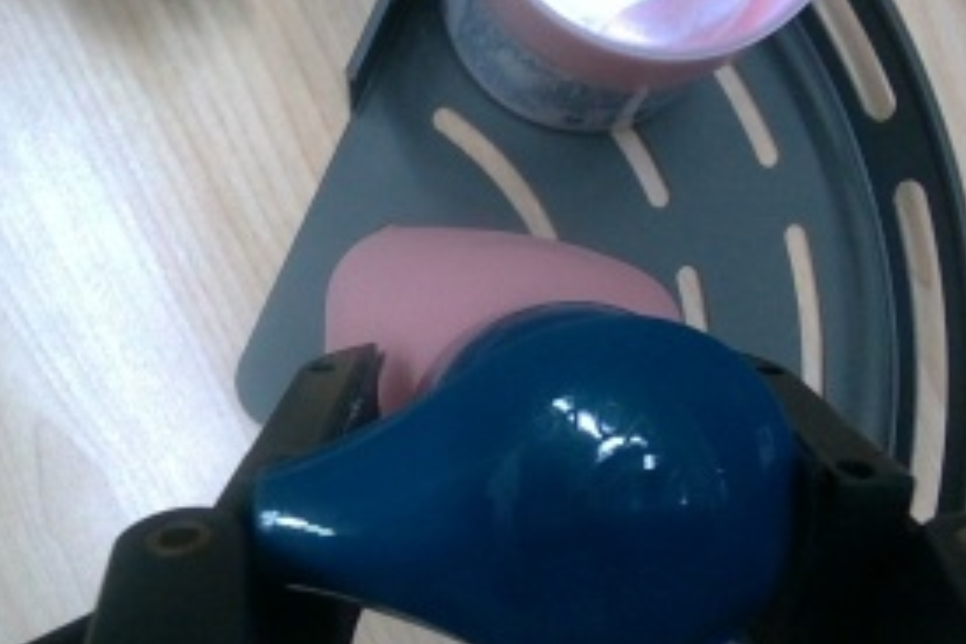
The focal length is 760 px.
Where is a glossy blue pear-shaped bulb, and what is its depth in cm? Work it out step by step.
Pixel: (551, 512)
Endpoints: (382, 422), (780, 555)
Apparent size = √((780 - 382)² + (555 - 422)²) = 420 px
Physical size ≈ 4.4 cm
Distance = focal length · physical size / apparent size = 760 · 4.4 / 420 = 8.0 cm
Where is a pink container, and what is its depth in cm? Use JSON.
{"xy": [589, 33], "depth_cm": 17.3}
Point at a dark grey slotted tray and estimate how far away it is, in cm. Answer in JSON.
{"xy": [404, 180], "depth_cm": 23.9}
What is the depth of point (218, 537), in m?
0.070
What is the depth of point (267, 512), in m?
0.075
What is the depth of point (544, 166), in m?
0.244
